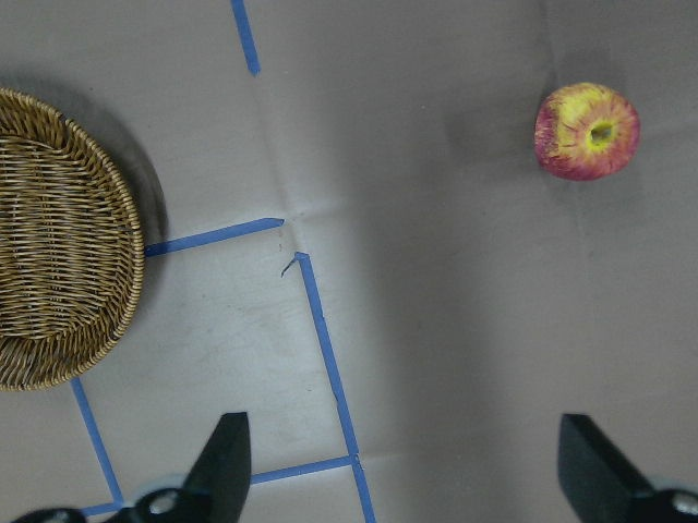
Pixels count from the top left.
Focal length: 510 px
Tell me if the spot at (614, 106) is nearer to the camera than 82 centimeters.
yes
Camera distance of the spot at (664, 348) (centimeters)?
46.4 centimeters
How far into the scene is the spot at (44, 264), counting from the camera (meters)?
0.446 meters
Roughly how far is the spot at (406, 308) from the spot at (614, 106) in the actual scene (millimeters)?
228 millimeters
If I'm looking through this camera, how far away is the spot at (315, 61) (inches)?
16.1 inches
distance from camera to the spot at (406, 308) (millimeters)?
457 millimeters
